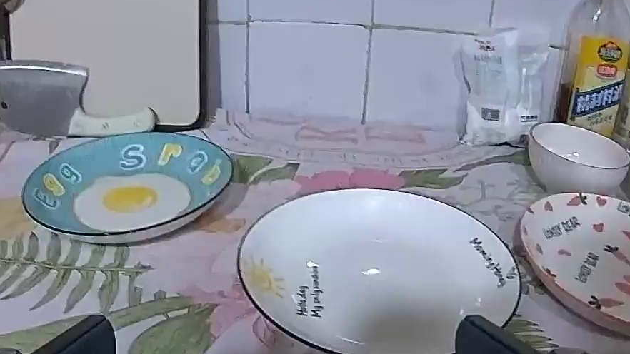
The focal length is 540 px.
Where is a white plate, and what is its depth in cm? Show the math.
Pixel: (366, 275)
Edges: (238, 261), (519, 290)
Apparent size = √((519 - 238)² + (290 - 261)²) = 282 px
Physical size ≈ 19.9 cm
Depth = focal length · physical size / apparent size = 540 · 19.9 / 282 = 38.1 cm
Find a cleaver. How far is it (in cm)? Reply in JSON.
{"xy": [37, 98], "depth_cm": 63.6}
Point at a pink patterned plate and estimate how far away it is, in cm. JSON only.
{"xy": [621, 265], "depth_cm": 39.7}
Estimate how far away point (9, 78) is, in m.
0.633
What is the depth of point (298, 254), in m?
0.408
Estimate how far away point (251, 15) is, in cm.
63.3
